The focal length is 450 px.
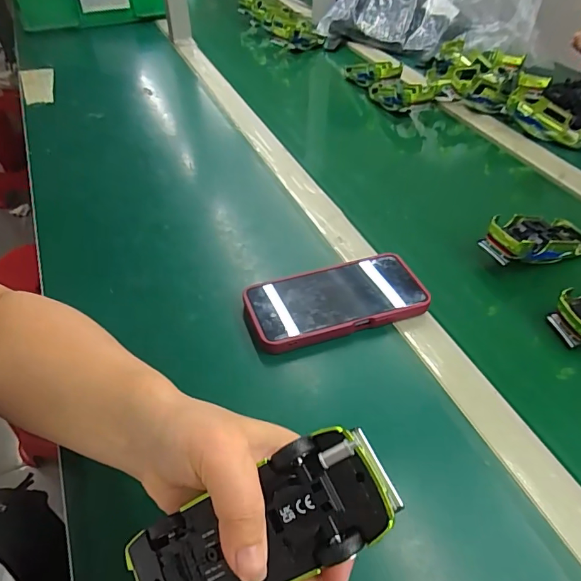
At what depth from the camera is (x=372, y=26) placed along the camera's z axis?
38.85 inches

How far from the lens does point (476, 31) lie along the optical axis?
0.88m

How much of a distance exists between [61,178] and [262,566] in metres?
0.61

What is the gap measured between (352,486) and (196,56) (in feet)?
3.11

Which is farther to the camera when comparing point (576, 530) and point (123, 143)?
point (123, 143)

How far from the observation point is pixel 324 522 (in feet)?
0.58

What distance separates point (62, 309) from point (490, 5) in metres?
0.91

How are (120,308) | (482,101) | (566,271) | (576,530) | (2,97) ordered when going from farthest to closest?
(2,97) → (482,101) → (566,271) → (120,308) → (576,530)

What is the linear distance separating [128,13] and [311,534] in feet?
3.96

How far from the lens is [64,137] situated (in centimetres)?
70.5

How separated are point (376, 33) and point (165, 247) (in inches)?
28.97

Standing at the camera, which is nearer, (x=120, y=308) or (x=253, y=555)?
(x=253, y=555)

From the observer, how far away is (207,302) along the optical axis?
443 millimetres

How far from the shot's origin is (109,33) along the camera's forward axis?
1.08m

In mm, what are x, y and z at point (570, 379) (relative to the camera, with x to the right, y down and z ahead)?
(264, 86, 414)

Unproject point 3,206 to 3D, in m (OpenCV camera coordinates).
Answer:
(-1.157, -0.323, 1.865)

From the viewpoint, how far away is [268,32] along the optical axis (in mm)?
1077

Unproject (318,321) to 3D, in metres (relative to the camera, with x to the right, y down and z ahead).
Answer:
(0.025, 0.031, 0.404)

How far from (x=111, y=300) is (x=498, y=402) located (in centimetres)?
36.5

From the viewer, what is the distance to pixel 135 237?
52.1 centimetres

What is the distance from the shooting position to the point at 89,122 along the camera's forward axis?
73.0 cm

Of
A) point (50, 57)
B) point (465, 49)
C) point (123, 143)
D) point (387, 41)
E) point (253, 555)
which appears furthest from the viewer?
point (50, 57)

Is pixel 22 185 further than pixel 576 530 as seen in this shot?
Yes
